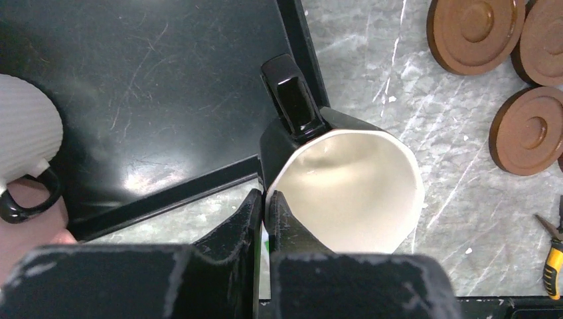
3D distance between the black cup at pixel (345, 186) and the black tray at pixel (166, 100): 19cm
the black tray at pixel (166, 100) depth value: 27cm
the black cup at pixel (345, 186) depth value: 18cm
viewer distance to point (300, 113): 13cm
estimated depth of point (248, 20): 27cm
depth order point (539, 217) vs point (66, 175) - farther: point (539, 217)
